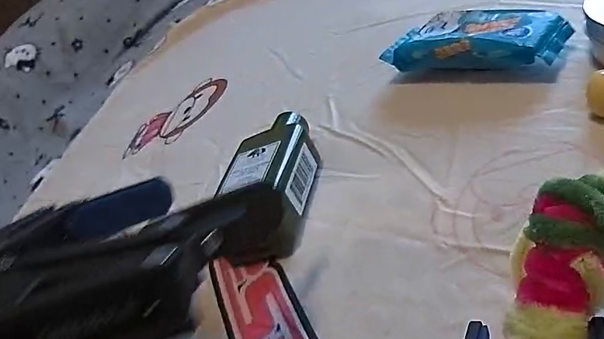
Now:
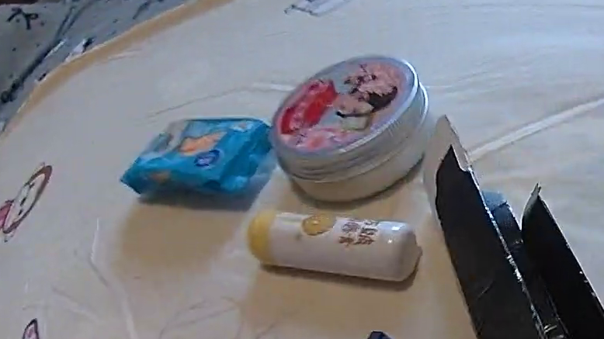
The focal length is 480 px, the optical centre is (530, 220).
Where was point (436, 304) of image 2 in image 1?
out of view
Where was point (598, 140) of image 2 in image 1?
out of view
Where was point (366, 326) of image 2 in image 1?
out of view
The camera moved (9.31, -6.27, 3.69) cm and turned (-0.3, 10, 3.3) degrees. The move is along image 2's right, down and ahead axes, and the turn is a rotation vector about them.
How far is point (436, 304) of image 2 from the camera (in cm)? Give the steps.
In image 1: out of view, so can't triangulate
Depth ≈ 15.0 cm
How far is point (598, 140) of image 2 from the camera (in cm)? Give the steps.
In image 1: out of view, so can't triangulate
Depth ≈ 19.2 cm
